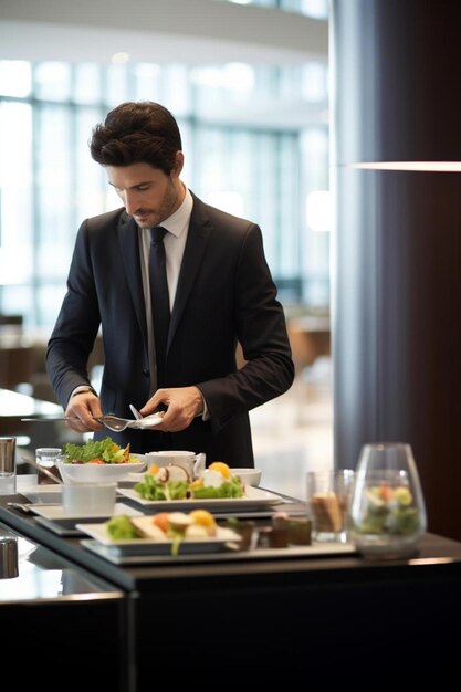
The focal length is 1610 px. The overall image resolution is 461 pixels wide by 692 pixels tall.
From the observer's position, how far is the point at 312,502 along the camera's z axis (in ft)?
8.58

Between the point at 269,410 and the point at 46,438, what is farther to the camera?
the point at 269,410

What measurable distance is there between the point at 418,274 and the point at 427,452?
680 mm

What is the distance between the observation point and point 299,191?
25760 mm

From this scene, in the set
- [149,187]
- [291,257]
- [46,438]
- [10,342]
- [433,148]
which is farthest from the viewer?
[291,257]

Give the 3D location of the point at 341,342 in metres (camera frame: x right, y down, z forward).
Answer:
(0.44, -0.02, 6.44)

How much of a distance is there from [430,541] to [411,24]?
11.9 ft

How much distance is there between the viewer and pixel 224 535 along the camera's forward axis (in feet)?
8.23

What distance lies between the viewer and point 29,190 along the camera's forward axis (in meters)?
20.5

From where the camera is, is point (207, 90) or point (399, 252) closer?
point (399, 252)

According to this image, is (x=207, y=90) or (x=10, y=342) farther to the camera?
(x=207, y=90)

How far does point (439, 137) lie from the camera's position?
5.88 m

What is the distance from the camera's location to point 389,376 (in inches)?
243

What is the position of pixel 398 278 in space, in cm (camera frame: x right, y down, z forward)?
(64, -26, 614)

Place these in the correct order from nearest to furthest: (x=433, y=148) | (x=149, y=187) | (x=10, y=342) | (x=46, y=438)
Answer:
(x=149, y=187) → (x=433, y=148) → (x=46, y=438) → (x=10, y=342)

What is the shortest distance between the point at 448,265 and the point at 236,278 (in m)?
1.80

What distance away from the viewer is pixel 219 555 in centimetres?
245

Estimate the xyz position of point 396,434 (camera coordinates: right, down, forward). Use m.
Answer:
(0.64, 0.34, 6.21)

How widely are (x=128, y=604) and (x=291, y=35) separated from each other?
38.9 ft

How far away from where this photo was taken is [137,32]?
12971 millimetres

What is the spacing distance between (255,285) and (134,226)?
0.38m

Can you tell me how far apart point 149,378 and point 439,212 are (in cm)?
203

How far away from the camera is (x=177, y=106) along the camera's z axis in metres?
22.7
